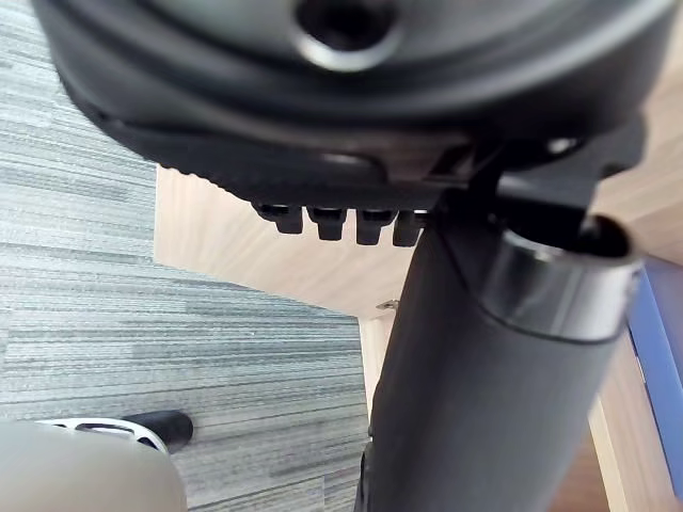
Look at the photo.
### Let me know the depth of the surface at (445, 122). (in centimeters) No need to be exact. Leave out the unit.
4

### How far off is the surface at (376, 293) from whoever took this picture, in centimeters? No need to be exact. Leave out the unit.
57

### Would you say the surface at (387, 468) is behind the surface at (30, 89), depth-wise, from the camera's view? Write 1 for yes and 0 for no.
0

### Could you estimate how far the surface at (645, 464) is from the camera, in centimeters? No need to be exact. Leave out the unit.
35

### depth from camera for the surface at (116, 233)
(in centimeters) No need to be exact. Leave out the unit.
56

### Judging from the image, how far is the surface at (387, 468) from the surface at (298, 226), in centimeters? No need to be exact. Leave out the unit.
9

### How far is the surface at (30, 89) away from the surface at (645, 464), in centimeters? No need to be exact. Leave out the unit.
108

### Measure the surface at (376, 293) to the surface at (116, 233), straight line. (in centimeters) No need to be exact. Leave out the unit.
47

